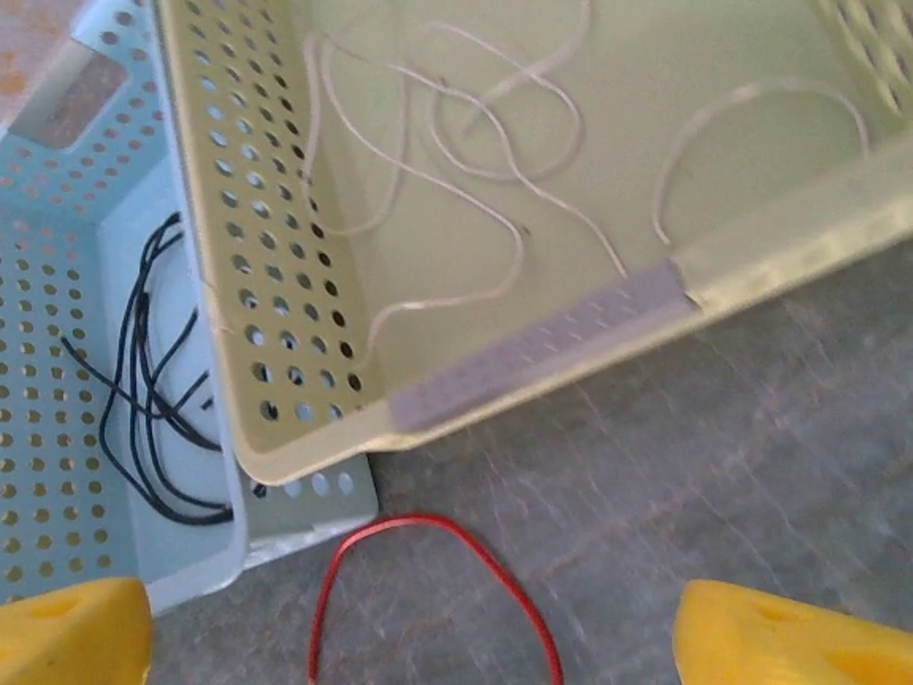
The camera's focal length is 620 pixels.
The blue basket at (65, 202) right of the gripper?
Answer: No
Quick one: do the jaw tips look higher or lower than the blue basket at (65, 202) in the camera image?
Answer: In the camera image, the jaw tips appear lower than the blue basket at (65, 202).
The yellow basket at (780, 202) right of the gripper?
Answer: Yes
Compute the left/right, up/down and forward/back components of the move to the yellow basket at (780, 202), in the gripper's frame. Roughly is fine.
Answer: Shift 7 cm to the right, 5 cm up and 5 cm forward.
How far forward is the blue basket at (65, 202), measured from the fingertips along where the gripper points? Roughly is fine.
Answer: 35 cm ahead.
